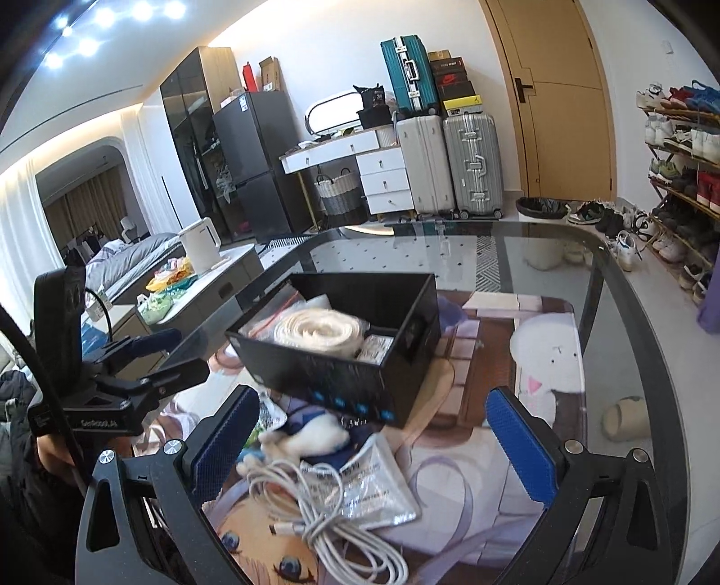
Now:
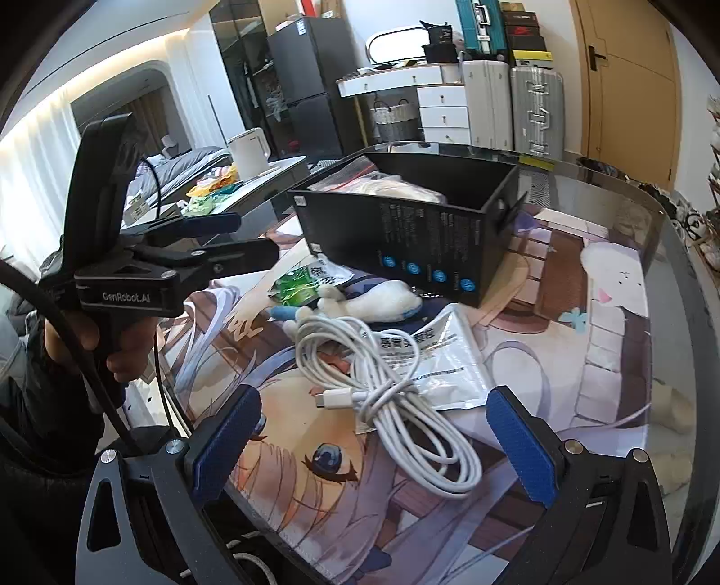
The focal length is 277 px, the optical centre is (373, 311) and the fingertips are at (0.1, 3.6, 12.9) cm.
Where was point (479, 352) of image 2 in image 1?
[402, 475]
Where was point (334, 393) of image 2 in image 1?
[281, 526]
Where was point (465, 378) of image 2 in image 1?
[391, 500]
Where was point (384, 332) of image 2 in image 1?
[319, 467]
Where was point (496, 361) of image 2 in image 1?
[419, 479]
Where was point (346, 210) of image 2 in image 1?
[272, 355]
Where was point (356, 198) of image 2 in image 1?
[277, 348]
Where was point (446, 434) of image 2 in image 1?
[374, 549]
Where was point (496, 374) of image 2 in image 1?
[420, 491]
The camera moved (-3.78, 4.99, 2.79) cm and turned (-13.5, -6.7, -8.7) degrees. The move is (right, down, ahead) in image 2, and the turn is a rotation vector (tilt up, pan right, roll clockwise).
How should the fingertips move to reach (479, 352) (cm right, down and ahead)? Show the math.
Same point in image 1: (402, 475)
Lens distortion: too large to triangulate
Estimated depth ≈ 15.9 cm
Right of the camera ≈ 6.5 cm
Down from the camera ≈ 2.5 cm
Offset = (right, down, depth) − fingertips = (6.5, 2.5, 15.9) − (0.1, 3.6, 12.9) = (6.4, -1.1, 3.0) cm
Would closing now pinch that exact spot? no
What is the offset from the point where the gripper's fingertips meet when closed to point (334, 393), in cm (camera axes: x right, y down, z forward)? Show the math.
Same point in image 1: (281, 526)
Lens distortion: too large to triangulate
Estimated depth ≈ 12.9 cm
Right of the camera = (x − centre x) × depth / focal length = (334 − 373) × 12.9 / 277 = -1.8 cm
Down from the camera = (y − centre y) × depth / focal length = (393 − 311) × 12.9 / 277 = 3.8 cm
Offset = (right, down, depth) − fingertips = (-1.8, 3.8, 12.9) − (0.1, 3.6, 12.9) = (-1.9, 0.2, 0.0) cm
Would closing now pinch that exact spot? maybe
